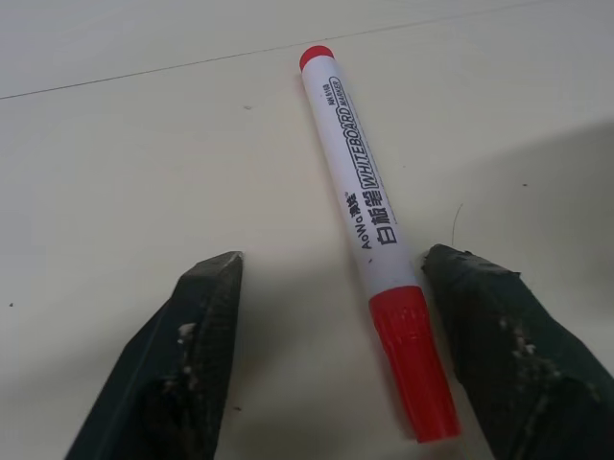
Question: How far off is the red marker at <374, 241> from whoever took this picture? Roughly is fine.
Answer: Its depth is about 10 cm.

